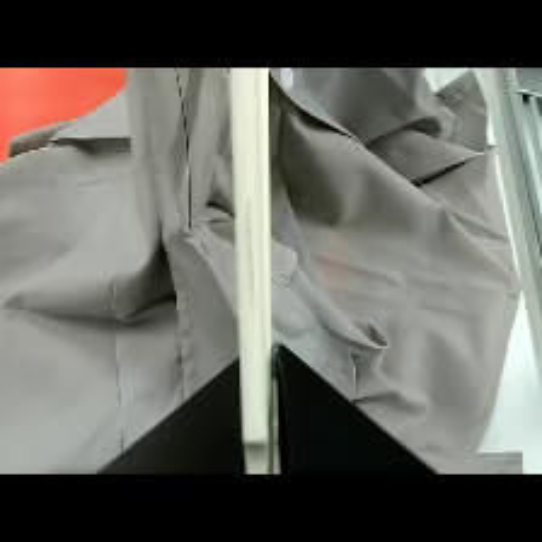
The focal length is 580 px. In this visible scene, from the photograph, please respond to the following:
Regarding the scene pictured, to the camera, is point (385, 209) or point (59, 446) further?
point (385, 209)

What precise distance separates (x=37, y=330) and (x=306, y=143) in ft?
0.66

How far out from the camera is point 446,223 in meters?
0.41

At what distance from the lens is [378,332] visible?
1.184ft

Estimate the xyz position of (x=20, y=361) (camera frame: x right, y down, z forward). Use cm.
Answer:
(-11.6, 4.1, 29.1)

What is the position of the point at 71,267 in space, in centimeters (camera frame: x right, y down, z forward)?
(-9.7, -0.7, 31.1)

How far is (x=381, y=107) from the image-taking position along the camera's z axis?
1.341 feet

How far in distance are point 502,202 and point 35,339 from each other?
335 mm

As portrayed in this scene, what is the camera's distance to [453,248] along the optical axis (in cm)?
39.9

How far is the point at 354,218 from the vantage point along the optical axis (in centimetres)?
39.2

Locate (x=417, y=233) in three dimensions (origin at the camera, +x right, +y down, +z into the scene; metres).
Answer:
(0.112, -0.032, 0.397)

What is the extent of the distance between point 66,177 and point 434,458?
10.77 inches

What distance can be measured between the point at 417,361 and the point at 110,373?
0.19m

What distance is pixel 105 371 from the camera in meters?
0.29

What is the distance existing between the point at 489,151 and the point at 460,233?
0.09m

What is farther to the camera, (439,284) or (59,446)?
(439,284)

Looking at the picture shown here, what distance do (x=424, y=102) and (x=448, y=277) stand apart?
4.99 inches

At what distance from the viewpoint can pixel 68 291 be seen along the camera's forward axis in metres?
0.30

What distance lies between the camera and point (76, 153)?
354 mm

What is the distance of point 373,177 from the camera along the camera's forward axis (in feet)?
1.31
